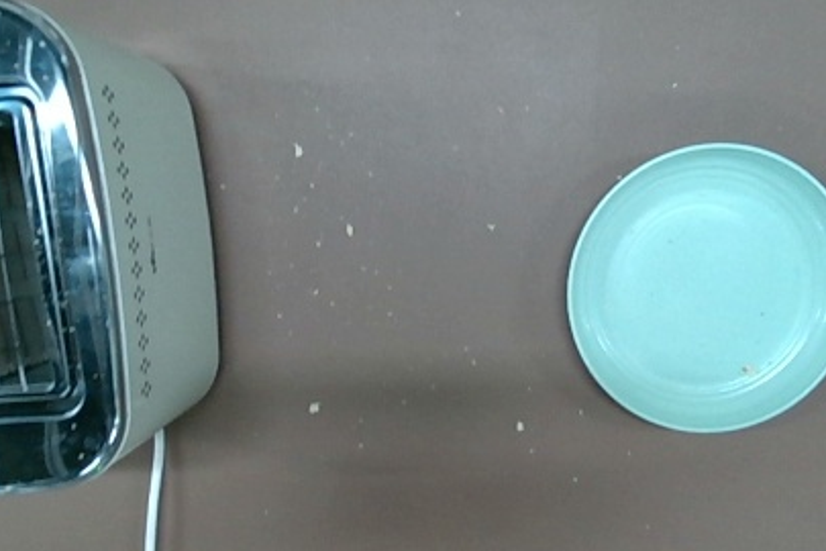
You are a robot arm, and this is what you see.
Prompt: Measured against the toaster at pixel [56, 141], does the blue plate at pixel [712, 292] sit left or right in the frame?
Response: right

Prompt: Is the blue plate at pixel [712, 292] narrow enough for a 0.5 m grip? Return a boolean.
Response: true

Prompt: To reach the toaster at pixel [56, 141], which vertical direction in the picture must the blue plate at pixel [712, 292] travel?
Response: up

Prompt: If the toaster at pixel [56, 141] were pushed to the blue plate at pixel [712, 292], would it move closer to the viewer or farther from the viewer?
Response: farther

